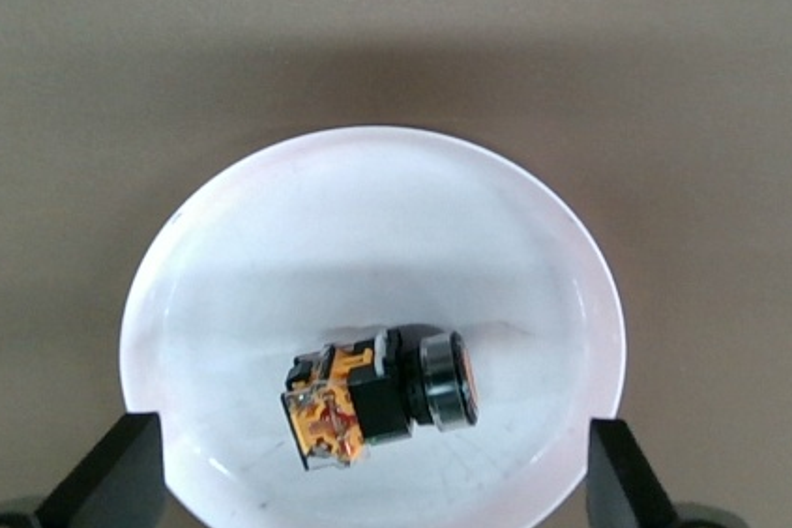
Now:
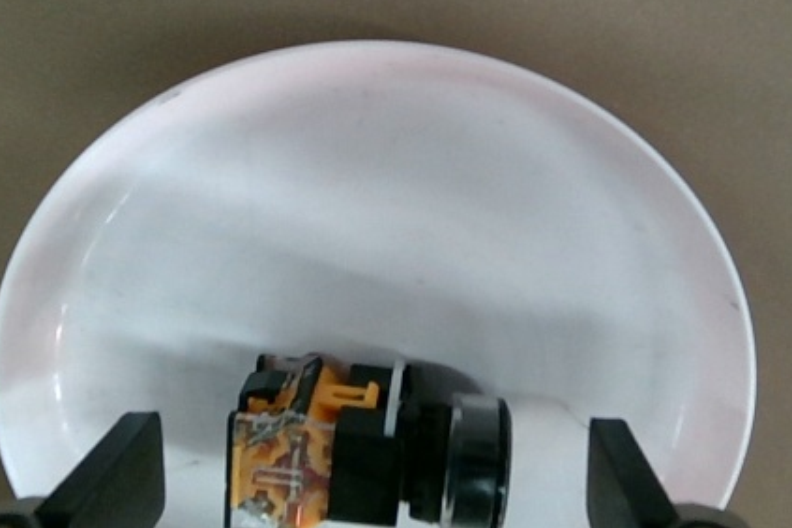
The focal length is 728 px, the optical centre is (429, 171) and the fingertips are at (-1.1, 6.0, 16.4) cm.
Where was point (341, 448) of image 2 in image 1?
[356, 394]
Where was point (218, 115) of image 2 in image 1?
[211, 217]
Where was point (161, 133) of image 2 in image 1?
[181, 240]
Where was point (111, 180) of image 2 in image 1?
[162, 279]
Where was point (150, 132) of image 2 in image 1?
[174, 242]
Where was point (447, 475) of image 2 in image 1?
[427, 391]
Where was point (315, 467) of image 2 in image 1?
[344, 411]
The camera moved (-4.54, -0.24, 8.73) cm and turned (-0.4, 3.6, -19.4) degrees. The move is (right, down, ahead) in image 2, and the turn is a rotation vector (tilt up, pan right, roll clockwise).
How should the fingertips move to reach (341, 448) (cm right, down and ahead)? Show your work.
Same point in image 1: (356, 394)
Lens distortion: small
Corrected for the turn = (356, 394) rotated by (0.4, -3.6, 19.4) degrees = (240, 346)
Disparity in y = 346 - 448 = -102 px
Pixels from centre = 346 - 171 = 175 px
Depth = (focal length · move down - pixels from centre · move ahead) / disparity = (728 · (-0.24) - 175 · 8.73) / (-102) = (-174.72 - 1527.75) / (-102) = -1702.47 / (-102) = 16.7 cm
Right of the camera = (x - centre x) · depth / focal length = (341 - 429) · 16.7 / 728 = -2.0 cm
Down from the camera = (y - centre y) · depth / focal length = (448 - 171) · 16.7 / 728 = 6.4 cm
Offset = (right, down, depth) - fingertips = (-2.0, 6.4, 16.7) - (-1.1, 6.0, 16.4) = (-0.9, 0.4, 0.3) cm
Between the fingers? yes
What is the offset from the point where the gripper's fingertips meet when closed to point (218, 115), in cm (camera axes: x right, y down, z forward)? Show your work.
Same point in image 1: (211, 217)
Lens distortion: small
Corrected for the turn = (211, 217) rotated by (0.4, -3.6, 19.4) degrees = (159, 129)
Disparity in x = 159 - 218 = -59 px
Pixels from centre = 159 - 429 = -270 px
Depth = (focal length · move right - pixels from centre · move ahead) / disparity = (728 · (-4.54) - (-270) · 8.73) / (-59) = (-3305.12 - (-2357.1)) / (-59) = -948.02 / (-59) = 16.1 cm
Right of the camera = (x - centre x) · depth / focal length = (218 - 429) · 16.1 / 728 = -4.7 cm
Down from the camera = (y - centre y) · depth / focal length = (115 - 171) · 16.1 / 728 = -1.2 cm
Offset = (right, down, depth) - fingertips = (-4.7, -1.2, 16.1) - (-1.1, 6.0, 16.4) = (-3.6, -7.2, -0.3) cm
Between the fingers? no
